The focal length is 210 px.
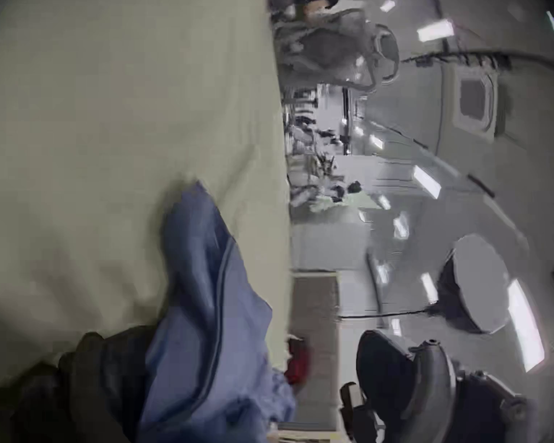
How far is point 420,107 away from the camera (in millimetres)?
4855

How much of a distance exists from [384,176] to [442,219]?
7.442ft

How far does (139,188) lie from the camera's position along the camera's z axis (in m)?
0.089

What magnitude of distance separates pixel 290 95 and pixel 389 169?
5.619 m

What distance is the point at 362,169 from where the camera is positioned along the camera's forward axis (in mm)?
5856

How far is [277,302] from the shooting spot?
70.1 centimetres

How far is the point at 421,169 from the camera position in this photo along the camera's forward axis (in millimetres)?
4034

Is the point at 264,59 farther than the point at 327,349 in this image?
No

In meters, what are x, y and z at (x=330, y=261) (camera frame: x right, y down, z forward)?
(1.029, 0.744, 3.796)

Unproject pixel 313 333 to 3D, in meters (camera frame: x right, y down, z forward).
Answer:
(0.244, 0.710, 1.182)

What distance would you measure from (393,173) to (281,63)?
238.68 inches

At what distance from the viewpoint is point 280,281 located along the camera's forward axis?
0.810 m

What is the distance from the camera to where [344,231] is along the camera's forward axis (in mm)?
3505

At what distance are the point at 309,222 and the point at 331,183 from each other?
80.7 centimetres

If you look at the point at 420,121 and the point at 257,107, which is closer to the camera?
the point at 257,107

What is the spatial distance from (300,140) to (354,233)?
2.020 m

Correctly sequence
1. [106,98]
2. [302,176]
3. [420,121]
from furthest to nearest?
[420,121] → [302,176] → [106,98]

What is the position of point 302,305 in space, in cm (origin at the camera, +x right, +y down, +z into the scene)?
(18.4, 58.8, 136.7)

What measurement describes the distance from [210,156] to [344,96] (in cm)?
843.8

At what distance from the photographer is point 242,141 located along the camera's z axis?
0.920 feet

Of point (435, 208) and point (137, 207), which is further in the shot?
point (435, 208)

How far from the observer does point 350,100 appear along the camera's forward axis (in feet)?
22.122

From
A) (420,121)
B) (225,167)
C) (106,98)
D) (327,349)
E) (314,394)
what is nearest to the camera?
(106,98)
